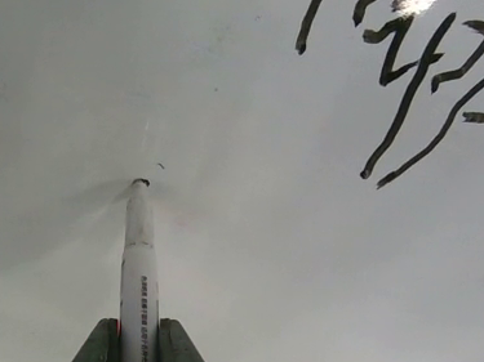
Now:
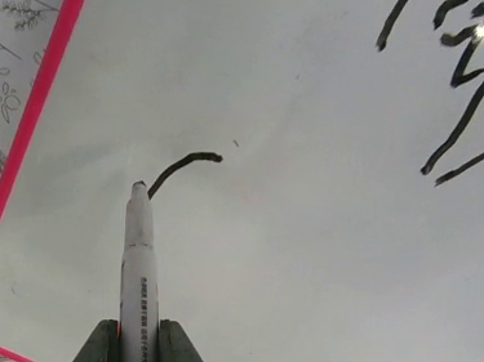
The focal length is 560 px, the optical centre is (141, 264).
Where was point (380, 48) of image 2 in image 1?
[300, 51]
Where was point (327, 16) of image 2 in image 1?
[239, 22]
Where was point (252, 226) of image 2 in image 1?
[191, 248]
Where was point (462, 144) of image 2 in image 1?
[400, 144]
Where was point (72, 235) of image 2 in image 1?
[2, 277]
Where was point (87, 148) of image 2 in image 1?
[2, 186]
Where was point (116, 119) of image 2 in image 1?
[28, 152]
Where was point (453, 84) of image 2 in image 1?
[383, 82]
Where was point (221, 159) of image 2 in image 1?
[148, 183]
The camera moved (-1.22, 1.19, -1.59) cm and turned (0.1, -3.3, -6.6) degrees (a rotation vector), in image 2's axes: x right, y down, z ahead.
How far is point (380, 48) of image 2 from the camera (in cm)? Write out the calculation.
Same point in image 1: (300, 51)
Lens distortion: small
Corrected for the turn = (300, 51) rotated by (-0.1, 3.3, 6.6) degrees = (359, 70)
Parallax in y = 70 − 48 = 22 px
Pixels from centre = 70 − 264 = -194 px
Depth = (focal length × move down − pixels from centre × move ahead) / parallax = (560 × 1.19 − (-194) × (-1.59)) / 22 = (666.4 − 308.46) / 22 = 357.94 / 22 = 16.3 cm
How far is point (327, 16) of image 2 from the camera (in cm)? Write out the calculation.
Same point in image 1: (239, 22)
Lens distortion: small
Corrected for the turn = (239, 22) rotated by (-0.1, 3.3, 6.6) degrees = (300, 35)
Parallax in x = 300 − 327 = -27 px
Pixels from centre = 300 − 141 = 159 px
Depth = (focal length × move right − pixels from centre × move ahead) / parallax = (560 × (-1.22) − 159 × (-1.59)) / (-27) = (-683.2 − (-252.81)) / (-27) = -430.39 / (-27) = 15.9 cm
